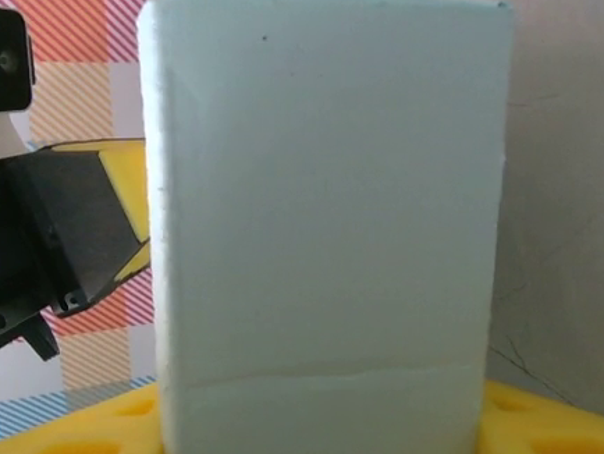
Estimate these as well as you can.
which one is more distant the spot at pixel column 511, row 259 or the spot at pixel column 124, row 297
spot at pixel column 124, row 297
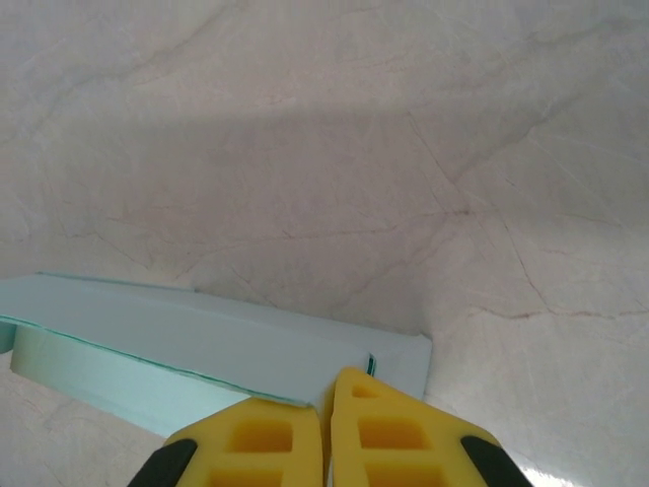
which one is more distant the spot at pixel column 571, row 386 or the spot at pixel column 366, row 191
spot at pixel column 366, row 191
